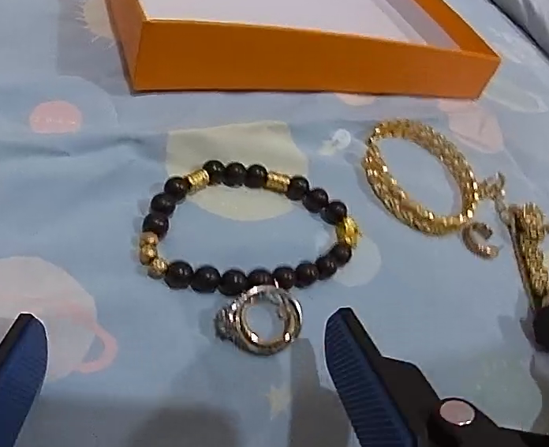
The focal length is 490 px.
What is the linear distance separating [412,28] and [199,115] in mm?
195

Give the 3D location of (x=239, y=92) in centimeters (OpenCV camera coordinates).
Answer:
(-1.4, -5.4, 19.6)

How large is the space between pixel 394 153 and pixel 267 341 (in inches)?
4.30

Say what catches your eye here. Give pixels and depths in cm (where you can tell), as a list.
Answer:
- gold watch (534, 252): 19.8 cm
- orange tray (309, 70): 20.0 cm
- black bead bracelet (246, 228)
- gold chain bracelet (416, 181)
- silver ring pendant (259, 328)

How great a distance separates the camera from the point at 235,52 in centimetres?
17.7

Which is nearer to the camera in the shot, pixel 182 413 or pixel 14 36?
pixel 182 413

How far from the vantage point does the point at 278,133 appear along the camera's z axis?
185 millimetres

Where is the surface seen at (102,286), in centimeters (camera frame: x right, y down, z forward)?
(-4.8, 1.8, 13.0)

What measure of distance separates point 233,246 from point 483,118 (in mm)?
185

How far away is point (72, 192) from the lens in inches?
5.63

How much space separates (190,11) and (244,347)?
17.3 cm

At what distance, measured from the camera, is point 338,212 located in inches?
6.69

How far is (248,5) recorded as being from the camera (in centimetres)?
24.8

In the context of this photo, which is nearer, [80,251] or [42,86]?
[80,251]

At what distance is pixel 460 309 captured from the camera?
0.169 meters

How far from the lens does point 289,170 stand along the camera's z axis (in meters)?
0.178

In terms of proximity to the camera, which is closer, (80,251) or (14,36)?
(80,251)

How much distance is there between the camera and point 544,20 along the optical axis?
0.382 meters
